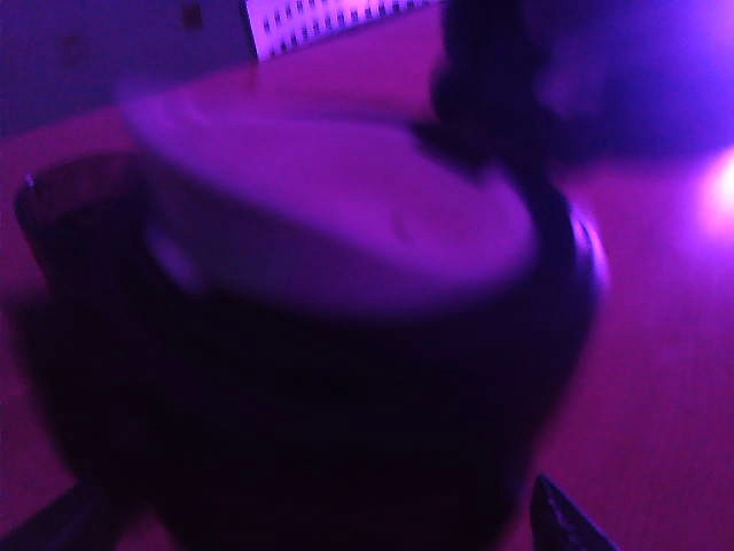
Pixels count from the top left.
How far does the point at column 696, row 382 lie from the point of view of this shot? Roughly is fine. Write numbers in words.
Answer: thirty-two centimetres
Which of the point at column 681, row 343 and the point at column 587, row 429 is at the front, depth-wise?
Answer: the point at column 587, row 429
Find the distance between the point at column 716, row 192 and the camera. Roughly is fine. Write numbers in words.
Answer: fifty centimetres
